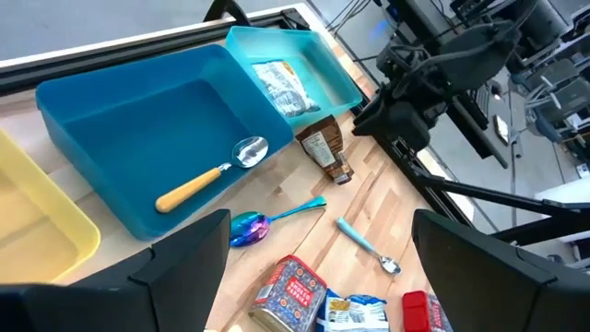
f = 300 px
Where is the handle at (169, 201) left-right relative to the gripper fingers, and how far?
16.3 cm to the left
What is the projected distance from the fingertips to the handle at (169, 201) along the approach direction?
about 22.2 cm
How far are the tips of the gripper jaws from the packet at (320, 136)?
about 43.3 cm
